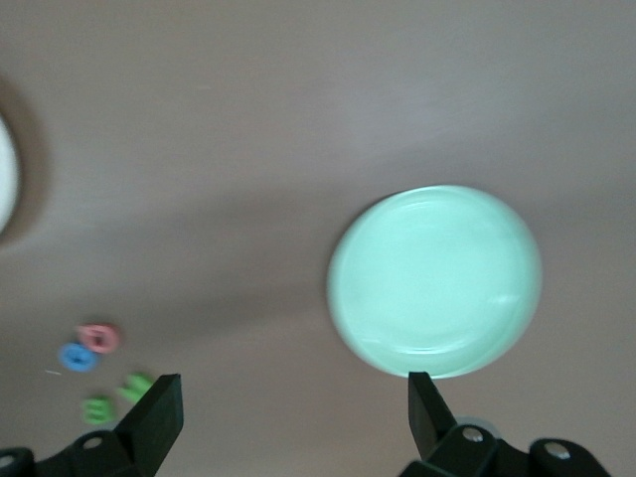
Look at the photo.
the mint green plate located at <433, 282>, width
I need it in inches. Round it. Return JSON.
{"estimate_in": 8}
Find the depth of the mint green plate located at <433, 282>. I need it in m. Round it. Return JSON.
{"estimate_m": 0.40}
